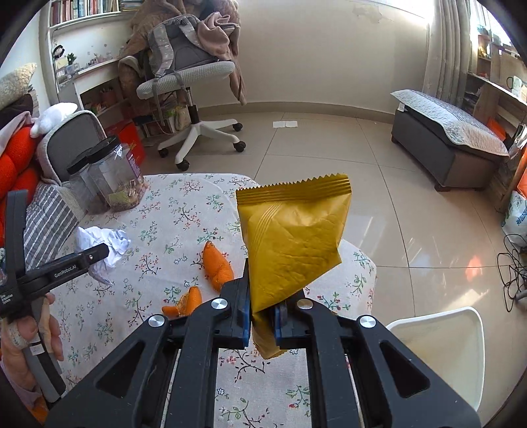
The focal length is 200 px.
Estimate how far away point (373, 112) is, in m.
1.311
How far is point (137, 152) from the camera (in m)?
1.133
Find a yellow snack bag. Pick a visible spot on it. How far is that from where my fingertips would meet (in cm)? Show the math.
Where the fingertips would meet: at (265, 271), depth ~ 12.9 cm
Yellow snack bag: at (293, 223), depth ~ 8.4 cm
Forward = object depth - fingertip depth = 8.4 - 12.9 = -4.5 cm
Right of the fingertips ~ 1.1 cm
Down from the fingertips ~ -3.3 cm
Straight-line distance = sqrt(forward**2 + right**2 + down**2) = sqrt((-4.5)**2 + 1.1**2 + (-3.3)**2) = 5.7 cm
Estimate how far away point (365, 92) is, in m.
1.227
